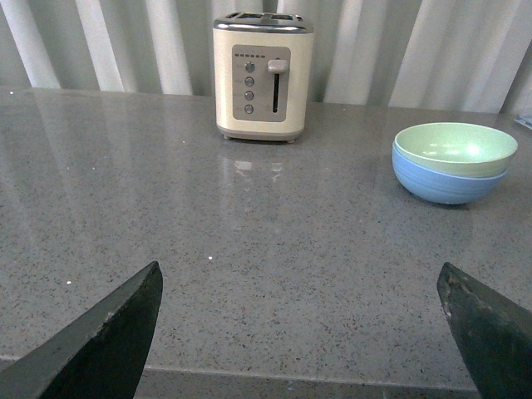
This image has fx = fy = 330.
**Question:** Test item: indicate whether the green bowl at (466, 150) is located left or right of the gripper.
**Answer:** Should be right.

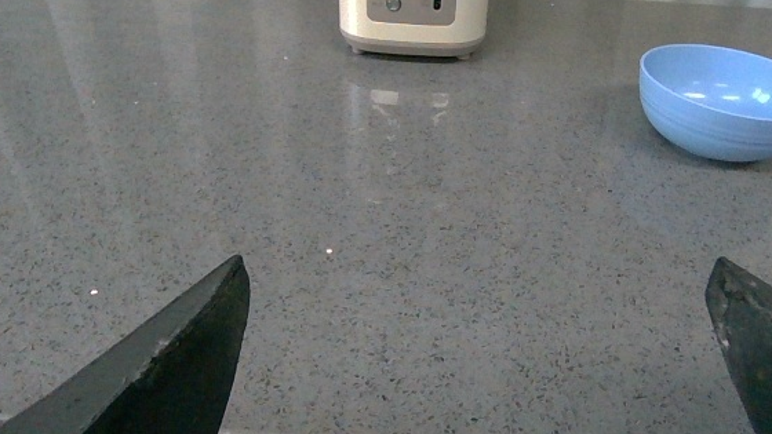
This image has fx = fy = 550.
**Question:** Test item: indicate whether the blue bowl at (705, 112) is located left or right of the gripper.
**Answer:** Should be right.

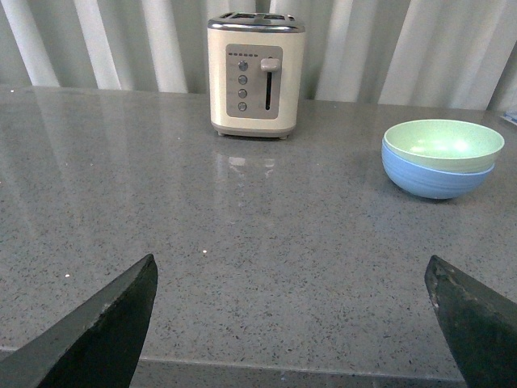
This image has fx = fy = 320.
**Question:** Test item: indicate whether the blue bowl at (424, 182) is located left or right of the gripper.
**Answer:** Should be right.

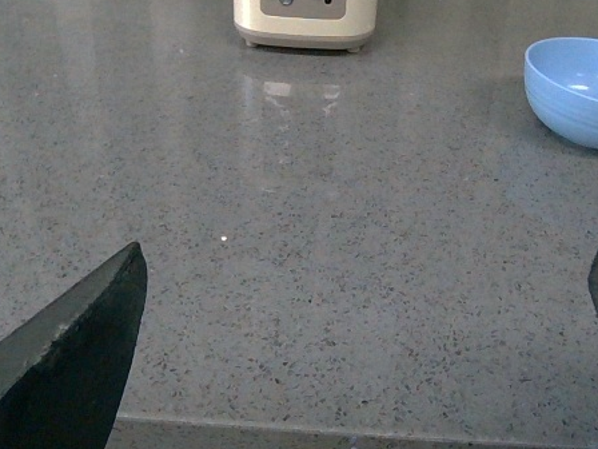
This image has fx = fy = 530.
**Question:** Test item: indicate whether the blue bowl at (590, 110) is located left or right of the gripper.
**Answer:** Should be right.

